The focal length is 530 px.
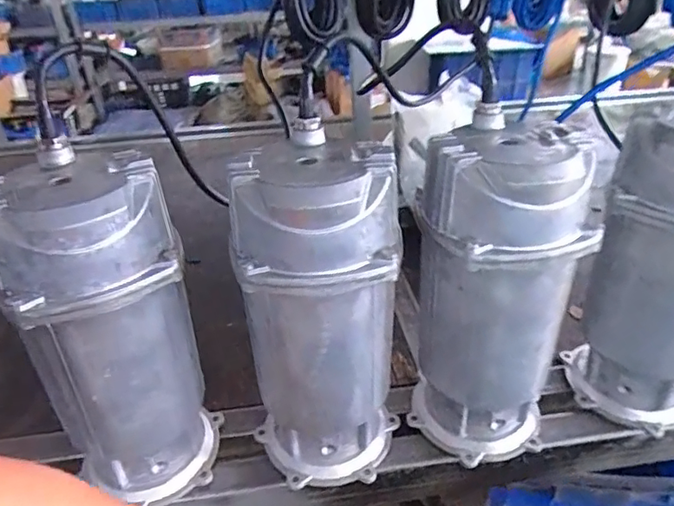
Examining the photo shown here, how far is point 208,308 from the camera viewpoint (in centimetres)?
82.8

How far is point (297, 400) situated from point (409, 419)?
152 millimetres

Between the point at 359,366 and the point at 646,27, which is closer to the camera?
the point at 359,366

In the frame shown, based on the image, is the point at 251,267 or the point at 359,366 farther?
the point at 359,366

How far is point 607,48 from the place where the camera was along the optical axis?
71.7 centimetres

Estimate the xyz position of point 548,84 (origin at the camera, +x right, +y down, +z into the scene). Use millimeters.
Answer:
(306, -243, 766)

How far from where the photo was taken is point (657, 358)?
1.571 feet

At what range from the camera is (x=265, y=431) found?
532 millimetres

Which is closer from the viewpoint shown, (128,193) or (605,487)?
(128,193)

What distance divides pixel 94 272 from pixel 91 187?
59mm

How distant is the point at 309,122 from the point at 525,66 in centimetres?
47.6

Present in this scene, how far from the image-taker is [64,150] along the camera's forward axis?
391 mm

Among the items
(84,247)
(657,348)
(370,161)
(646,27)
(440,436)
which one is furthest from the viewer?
(646,27)

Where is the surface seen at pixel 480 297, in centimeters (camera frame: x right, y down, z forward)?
(11.1, 3.4, 41.0)

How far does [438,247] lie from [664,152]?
19.1 cm

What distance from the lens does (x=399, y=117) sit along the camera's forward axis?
0.859 m

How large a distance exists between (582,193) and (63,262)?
357 mm

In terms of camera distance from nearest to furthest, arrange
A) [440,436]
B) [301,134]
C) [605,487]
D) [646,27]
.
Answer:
[301,134]
[440,436]
[646,27]
[605,487]

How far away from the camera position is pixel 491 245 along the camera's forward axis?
0.383m

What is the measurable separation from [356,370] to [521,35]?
54.0cm

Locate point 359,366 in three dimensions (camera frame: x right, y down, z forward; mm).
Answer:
(18, 90, 418)

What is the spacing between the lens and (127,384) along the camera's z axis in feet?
1.336

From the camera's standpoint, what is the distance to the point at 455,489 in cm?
54.4
